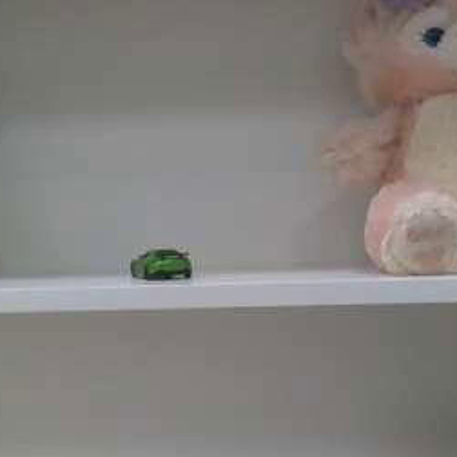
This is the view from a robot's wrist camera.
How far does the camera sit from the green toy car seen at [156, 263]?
Around 22.9 in.
